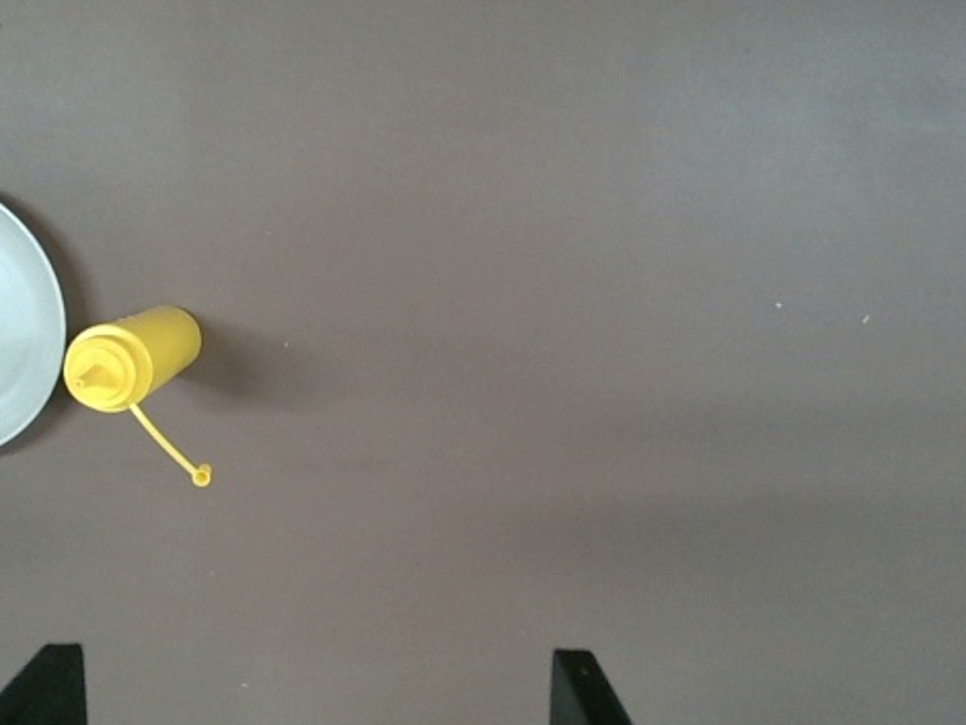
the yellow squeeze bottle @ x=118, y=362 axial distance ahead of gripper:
26 centimetres.
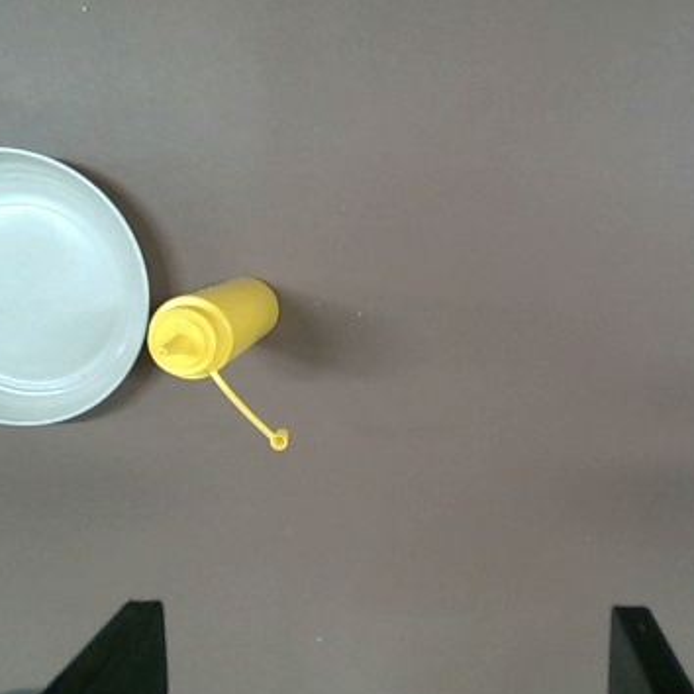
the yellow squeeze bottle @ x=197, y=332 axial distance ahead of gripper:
26 centimetres.
